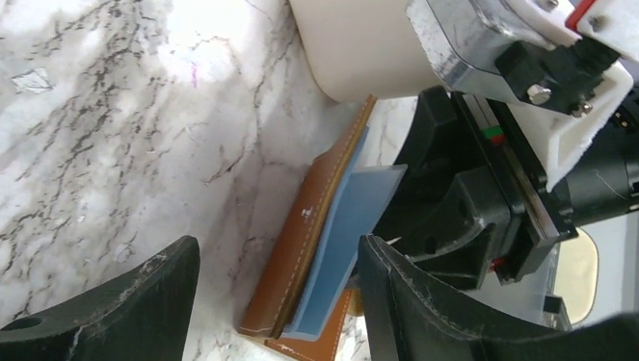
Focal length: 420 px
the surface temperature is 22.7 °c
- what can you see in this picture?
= there's a brown and blue layered item, black gripper parts, some white and metal robot parts, and a marbled surface.
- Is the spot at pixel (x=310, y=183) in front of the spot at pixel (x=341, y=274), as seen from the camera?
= No
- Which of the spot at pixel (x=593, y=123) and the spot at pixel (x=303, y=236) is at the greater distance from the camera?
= spot at pixel (x=303, y=236)
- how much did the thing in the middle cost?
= i can't tell its price from a photo.
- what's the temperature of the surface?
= the surface is at 22.7 °c.
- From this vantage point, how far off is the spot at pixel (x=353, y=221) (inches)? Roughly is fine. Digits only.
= 8
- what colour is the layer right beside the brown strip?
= light blue
